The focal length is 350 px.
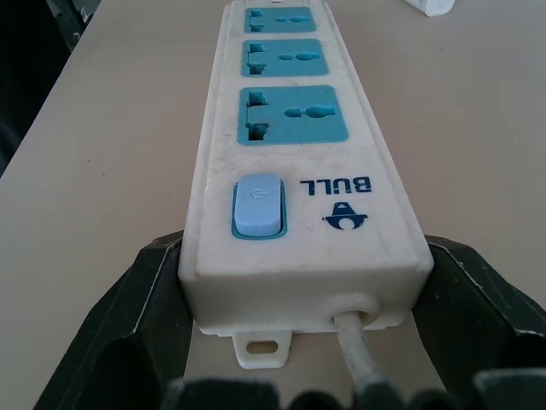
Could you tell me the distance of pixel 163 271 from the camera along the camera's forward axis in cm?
7.0

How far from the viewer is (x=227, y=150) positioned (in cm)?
9.8

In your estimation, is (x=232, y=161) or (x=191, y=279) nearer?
(x=191, y=279)

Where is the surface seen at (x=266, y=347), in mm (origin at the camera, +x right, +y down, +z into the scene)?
(-2, 39, 94)

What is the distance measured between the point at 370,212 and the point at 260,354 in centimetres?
4.8

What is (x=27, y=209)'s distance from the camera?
0.136m

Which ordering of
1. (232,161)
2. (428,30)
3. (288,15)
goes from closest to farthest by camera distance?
(232,161)
(288,15)
(428,30)

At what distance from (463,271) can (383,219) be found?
20mm

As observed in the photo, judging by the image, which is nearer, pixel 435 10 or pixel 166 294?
pixel 166 294

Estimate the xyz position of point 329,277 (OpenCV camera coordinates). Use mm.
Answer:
(12, 15, 73)

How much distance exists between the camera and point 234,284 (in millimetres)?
73

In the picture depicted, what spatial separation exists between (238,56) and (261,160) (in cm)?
6.4

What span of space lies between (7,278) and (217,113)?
0.090 m

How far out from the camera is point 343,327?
80 millimetres

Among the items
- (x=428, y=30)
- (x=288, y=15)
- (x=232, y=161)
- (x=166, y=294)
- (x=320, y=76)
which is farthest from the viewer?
(x=428, y=30)

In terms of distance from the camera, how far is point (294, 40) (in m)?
0.146

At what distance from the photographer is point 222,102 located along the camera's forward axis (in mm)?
115

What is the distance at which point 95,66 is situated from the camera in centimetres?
21.2

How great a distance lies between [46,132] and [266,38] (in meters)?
0.117

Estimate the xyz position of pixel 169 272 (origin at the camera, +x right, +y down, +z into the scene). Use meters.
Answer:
(-0.022, 0.014, 0.072)

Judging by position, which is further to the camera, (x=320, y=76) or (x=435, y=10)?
(x=435, y=10)

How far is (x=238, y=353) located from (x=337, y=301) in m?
0.033

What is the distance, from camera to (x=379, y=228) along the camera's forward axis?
0.079 metres
